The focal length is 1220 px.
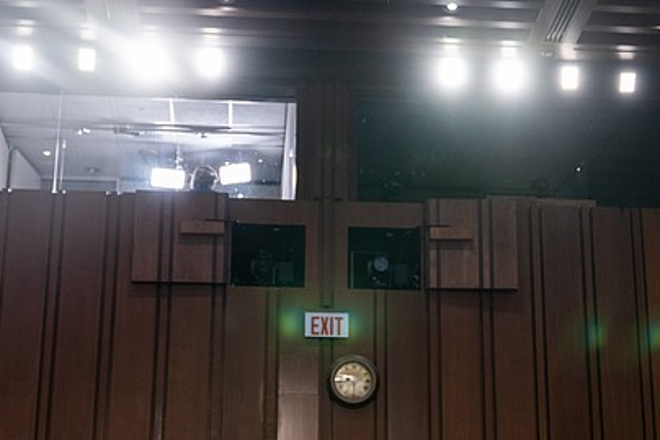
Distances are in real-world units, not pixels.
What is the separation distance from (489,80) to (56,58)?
3.91 metres

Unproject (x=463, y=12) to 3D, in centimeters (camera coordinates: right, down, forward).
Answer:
(114, -177, 1034)

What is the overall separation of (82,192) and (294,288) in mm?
1998

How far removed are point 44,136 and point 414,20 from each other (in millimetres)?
3411

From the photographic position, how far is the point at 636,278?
1060 cm

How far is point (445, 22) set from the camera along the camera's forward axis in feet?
34.4

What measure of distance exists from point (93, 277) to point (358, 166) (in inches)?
103

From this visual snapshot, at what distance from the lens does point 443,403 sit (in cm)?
1014

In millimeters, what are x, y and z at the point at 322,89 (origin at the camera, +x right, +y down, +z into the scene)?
(-65, -1189, 11081)

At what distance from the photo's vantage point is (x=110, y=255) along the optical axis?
410 inches

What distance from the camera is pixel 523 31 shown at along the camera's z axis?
10674 millimetres

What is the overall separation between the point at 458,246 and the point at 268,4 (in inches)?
103

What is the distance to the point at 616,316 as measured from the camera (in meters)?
10.5

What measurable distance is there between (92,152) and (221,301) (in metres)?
1.82

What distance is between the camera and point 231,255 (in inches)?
413

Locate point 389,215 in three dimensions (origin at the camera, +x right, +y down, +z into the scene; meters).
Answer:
(0.52, -0.04, 10.68)

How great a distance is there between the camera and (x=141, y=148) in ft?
35.7

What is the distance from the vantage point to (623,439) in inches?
398
